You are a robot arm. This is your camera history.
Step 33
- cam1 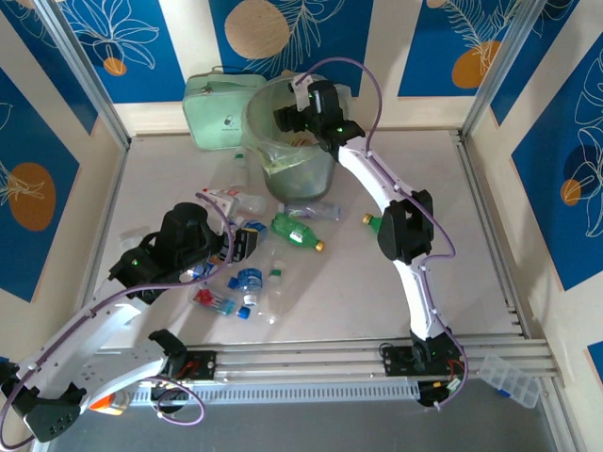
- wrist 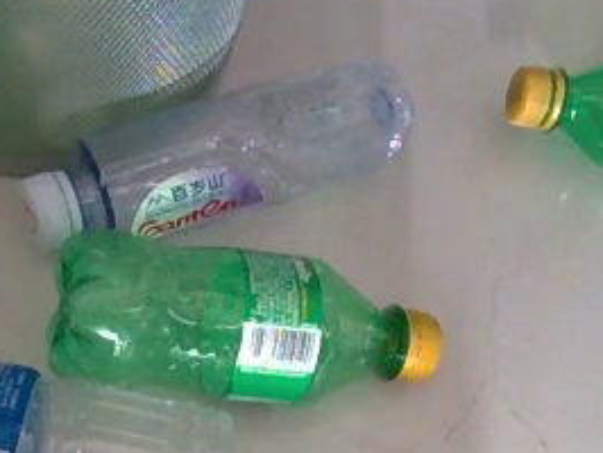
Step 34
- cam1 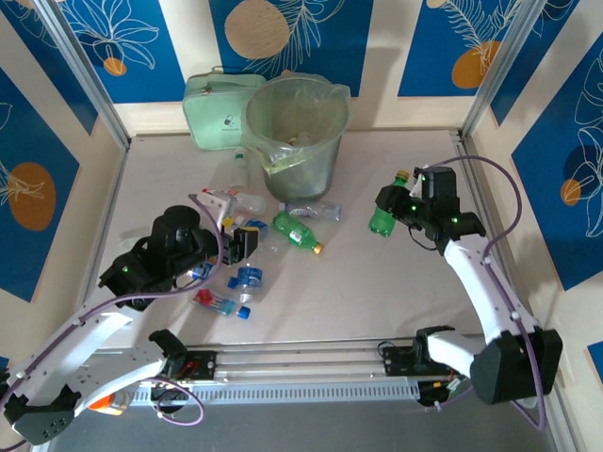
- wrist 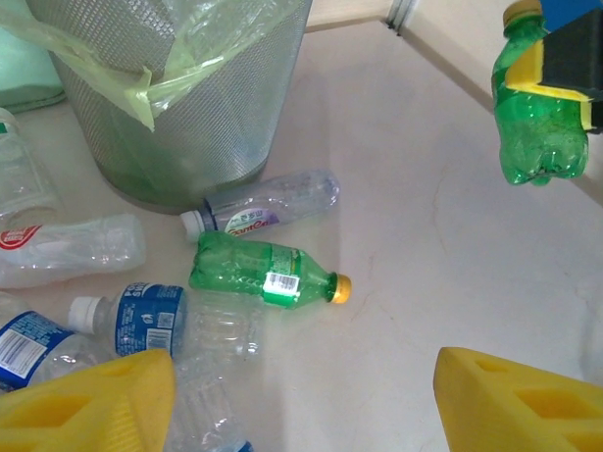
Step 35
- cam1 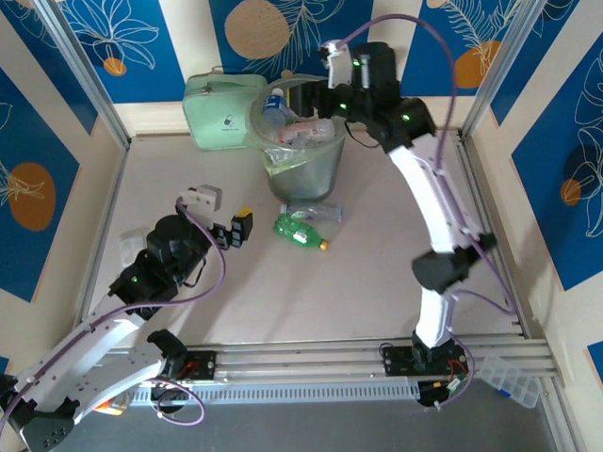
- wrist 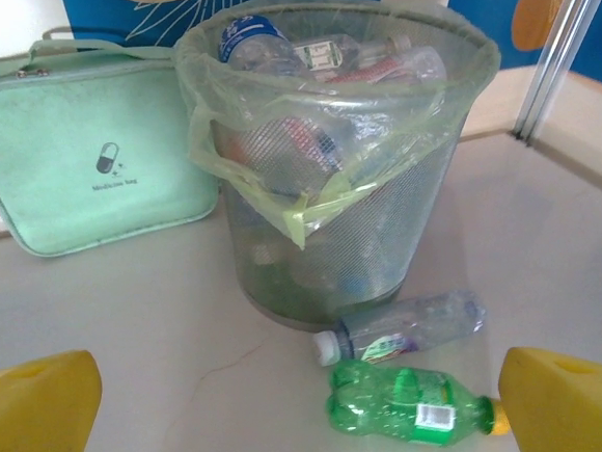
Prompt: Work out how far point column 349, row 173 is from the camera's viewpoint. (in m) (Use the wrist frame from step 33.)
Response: 0.431 meters.

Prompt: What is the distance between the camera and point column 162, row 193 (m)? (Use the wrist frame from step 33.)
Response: 0.367 meters.

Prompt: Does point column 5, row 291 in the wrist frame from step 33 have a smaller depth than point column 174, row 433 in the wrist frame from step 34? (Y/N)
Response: N.

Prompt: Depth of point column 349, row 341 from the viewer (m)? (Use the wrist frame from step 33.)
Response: 0.355 meters.

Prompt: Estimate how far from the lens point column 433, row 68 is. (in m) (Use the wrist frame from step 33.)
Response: 0.511 meters.

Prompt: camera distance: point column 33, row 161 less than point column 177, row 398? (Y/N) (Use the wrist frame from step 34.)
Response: N.

